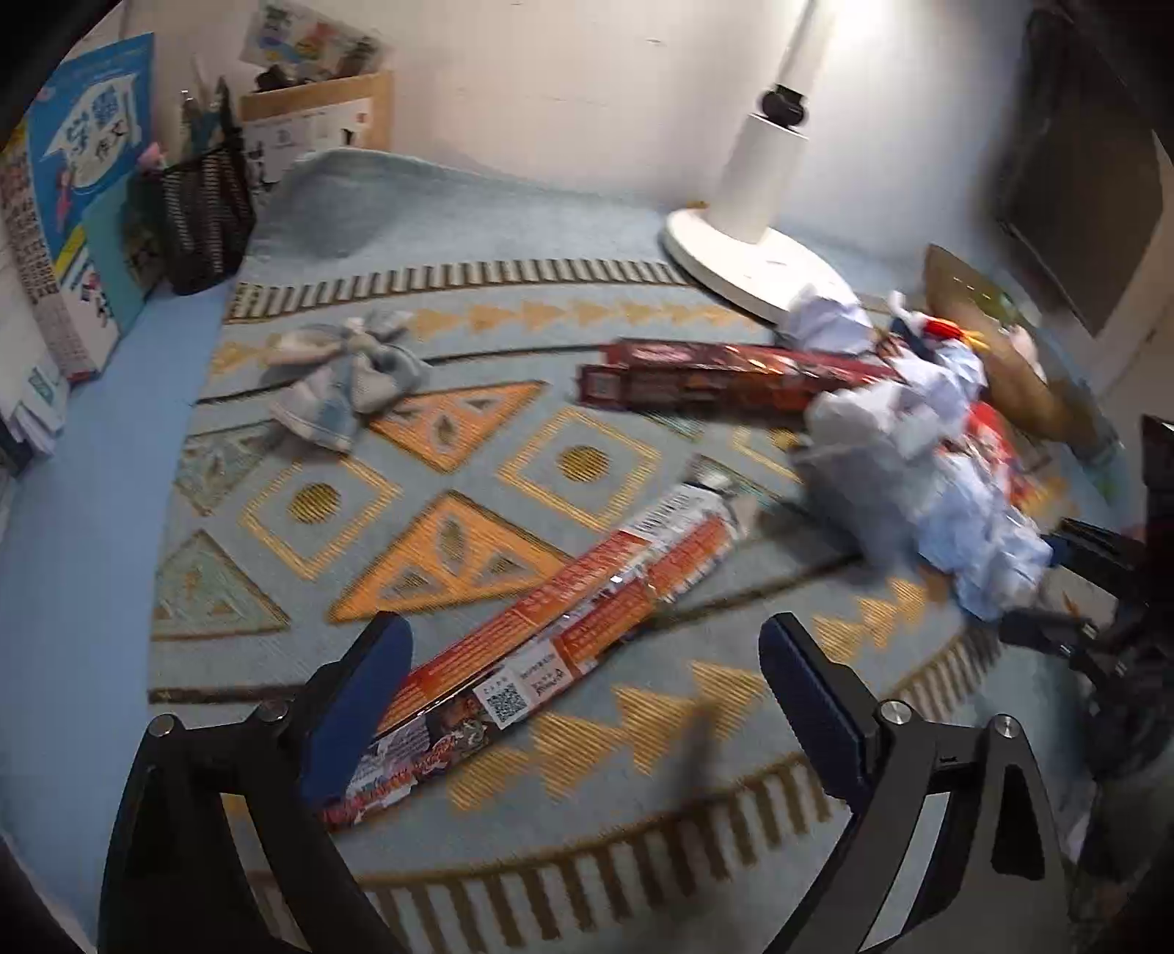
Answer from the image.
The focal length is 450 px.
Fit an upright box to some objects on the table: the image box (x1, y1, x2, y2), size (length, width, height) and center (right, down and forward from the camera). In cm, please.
blue white bow: [266, 312, 428, 453], [7.2, 6.3, 1.7], [-9.9, -4.2, 16.2] cm

